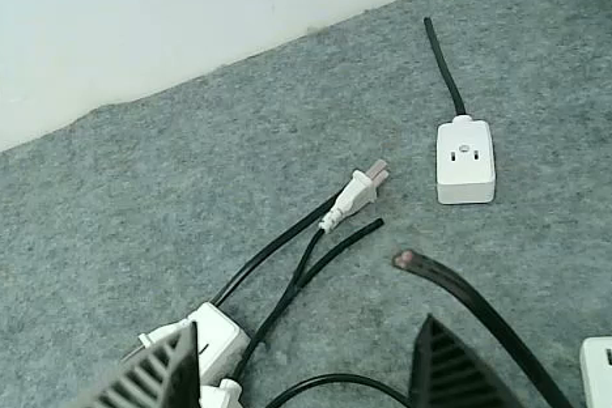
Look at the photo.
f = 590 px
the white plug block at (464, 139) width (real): 29 millimeters
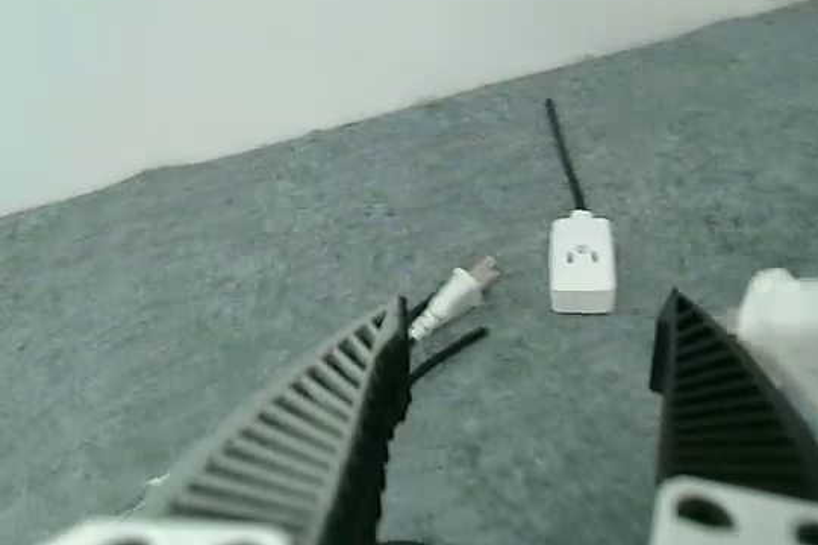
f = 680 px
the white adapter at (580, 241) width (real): 30 millimeters
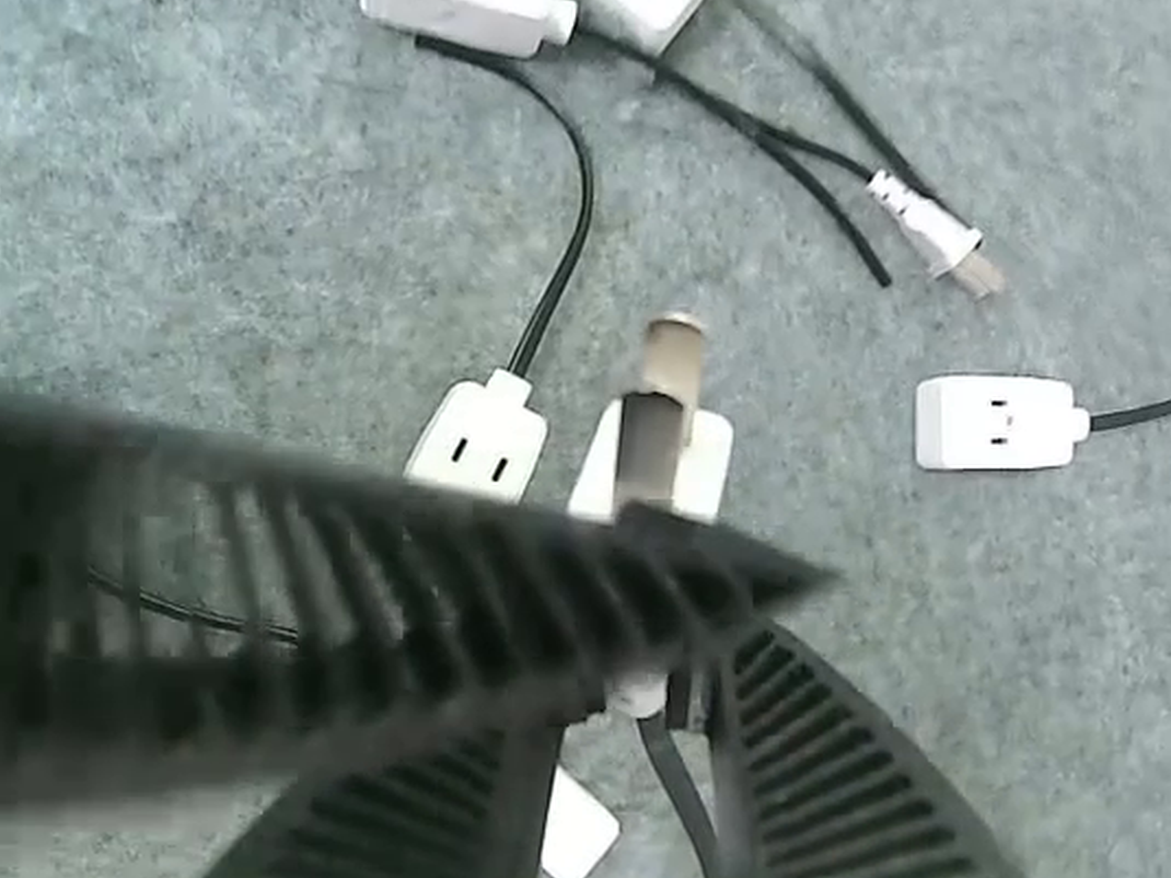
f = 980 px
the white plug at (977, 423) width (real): 29 millimeters
